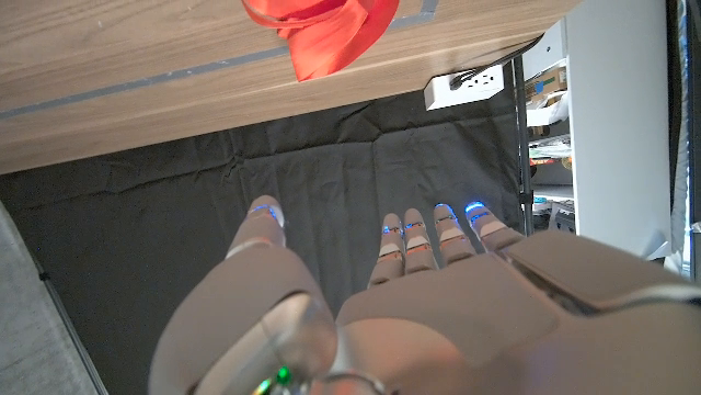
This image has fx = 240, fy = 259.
Report the depth value at the ribbon at (323, 27). (in cm)
Answer:
22 cm
Report the depth value at the spot at pixel (306, 130). (in cm)
Answer:
67 cm
Report the depth value at the spot at pixel (329, 196). (in cm)
Answer:
70 cm
Report the depth value at the spot at pixel (483, 46). (in cm)
Answer:
40 cm
Report the depth value at the spot at pixel (280, 99). (in cm)
Answer:
47 cm
